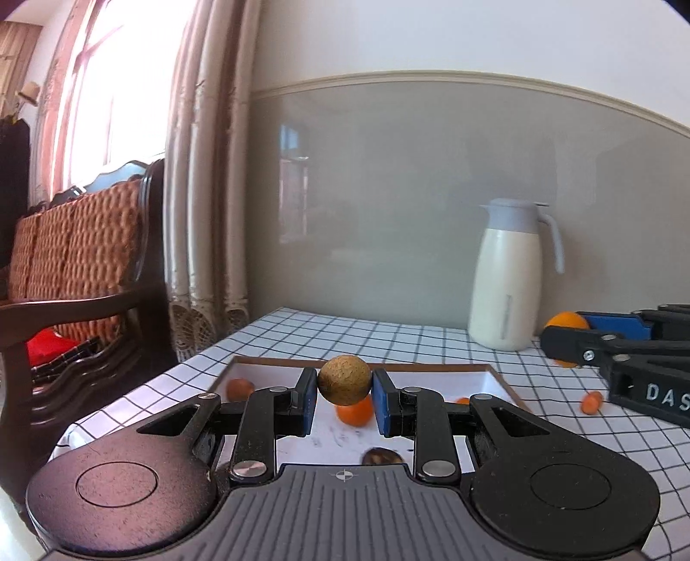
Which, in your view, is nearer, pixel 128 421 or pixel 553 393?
pixel 128 421

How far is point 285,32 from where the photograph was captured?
0.64 m

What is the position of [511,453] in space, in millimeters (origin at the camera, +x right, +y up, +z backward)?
(39, -36, -62)

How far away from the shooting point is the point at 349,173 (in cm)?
66.6

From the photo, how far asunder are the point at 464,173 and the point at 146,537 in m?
0.69

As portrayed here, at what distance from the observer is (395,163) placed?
63.3cm

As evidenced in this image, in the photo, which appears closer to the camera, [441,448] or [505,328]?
[441,448]

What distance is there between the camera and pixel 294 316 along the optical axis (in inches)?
27.42

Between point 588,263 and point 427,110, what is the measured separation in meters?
0.47

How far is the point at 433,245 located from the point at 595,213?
0.38 metres

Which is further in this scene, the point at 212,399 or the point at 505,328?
the point at 505,328

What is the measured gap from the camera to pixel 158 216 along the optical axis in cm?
69.9

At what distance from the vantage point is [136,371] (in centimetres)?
66.7

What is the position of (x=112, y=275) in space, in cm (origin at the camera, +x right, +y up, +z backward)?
(-62.0, 5.9, -69.7)

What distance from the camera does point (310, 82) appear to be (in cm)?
64.5

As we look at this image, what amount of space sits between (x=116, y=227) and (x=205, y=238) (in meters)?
0.34

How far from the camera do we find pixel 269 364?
381 mm

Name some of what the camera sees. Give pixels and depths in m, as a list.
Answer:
- wooden armchair (86, 268): 0.751 m
- checked tablecloth (302, 332): 0.605 m
- grey lid (513, 215): 0.487 m
- white tray (487, 380): 0.371 m
- round brown fruit (345, 378): 0.138 m
